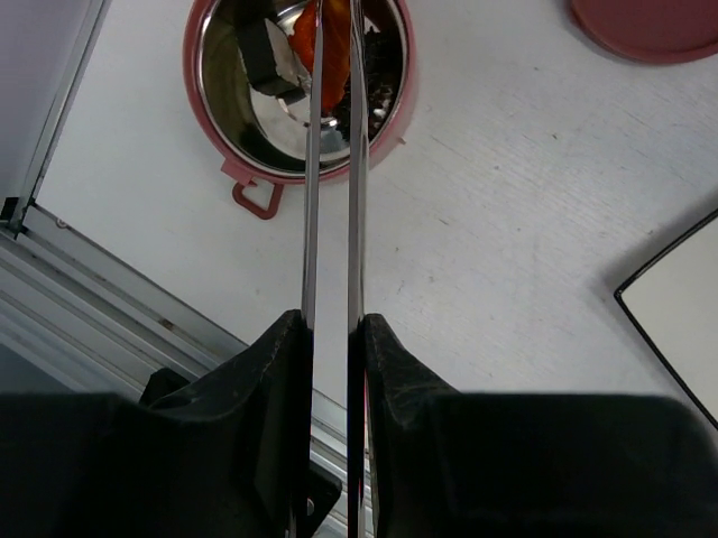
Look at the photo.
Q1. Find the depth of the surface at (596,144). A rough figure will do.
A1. About 298 millimeters.

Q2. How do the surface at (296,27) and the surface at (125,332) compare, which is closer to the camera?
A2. The surface at (296,27).

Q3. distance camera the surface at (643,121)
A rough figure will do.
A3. About 291 millimeters.

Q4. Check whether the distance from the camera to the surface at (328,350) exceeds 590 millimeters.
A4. No.

